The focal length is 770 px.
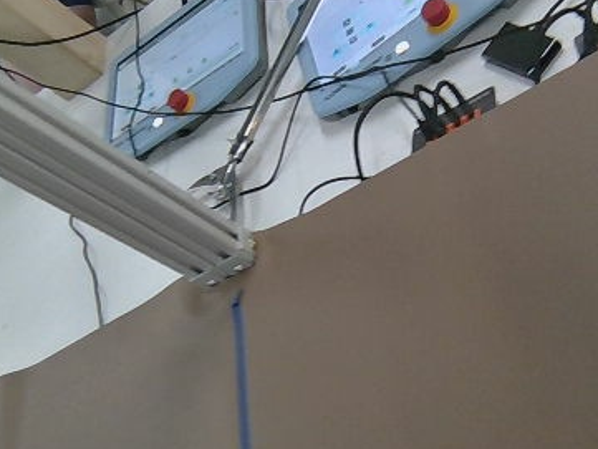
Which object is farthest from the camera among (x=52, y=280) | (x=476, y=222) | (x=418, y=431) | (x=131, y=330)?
(x=52, y=280)

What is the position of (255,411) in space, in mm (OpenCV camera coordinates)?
(-35, 151, 613)

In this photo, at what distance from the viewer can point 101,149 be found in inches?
22.95

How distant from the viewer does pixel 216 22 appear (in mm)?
1085

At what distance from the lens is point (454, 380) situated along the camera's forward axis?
19.98 inches

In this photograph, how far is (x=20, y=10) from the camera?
4.004ft

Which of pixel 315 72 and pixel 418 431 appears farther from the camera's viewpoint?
pixel 315 72

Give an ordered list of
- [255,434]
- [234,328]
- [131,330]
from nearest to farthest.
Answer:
[255,434], [234,328], [131,330]

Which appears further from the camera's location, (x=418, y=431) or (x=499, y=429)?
(x=418, y=431)

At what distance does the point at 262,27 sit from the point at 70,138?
523mm

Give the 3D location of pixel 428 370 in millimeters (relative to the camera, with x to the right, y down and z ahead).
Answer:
(90, 102, 524)

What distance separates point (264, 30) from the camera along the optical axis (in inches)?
40.58

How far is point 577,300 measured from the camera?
47.5cm

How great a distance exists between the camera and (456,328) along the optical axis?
0.525 meters

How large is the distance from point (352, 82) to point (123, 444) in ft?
1.438

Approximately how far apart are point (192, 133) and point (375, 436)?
0.623 metres

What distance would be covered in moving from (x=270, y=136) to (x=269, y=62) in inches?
4.91

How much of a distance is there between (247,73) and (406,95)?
0.339 metres

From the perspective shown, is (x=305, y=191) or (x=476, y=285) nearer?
(x=476, y=285)

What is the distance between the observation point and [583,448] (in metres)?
0.431

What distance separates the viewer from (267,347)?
0.637m

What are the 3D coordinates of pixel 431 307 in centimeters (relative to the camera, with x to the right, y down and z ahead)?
(9.6, 6.0, 54.8)

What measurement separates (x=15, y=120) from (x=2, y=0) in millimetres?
755
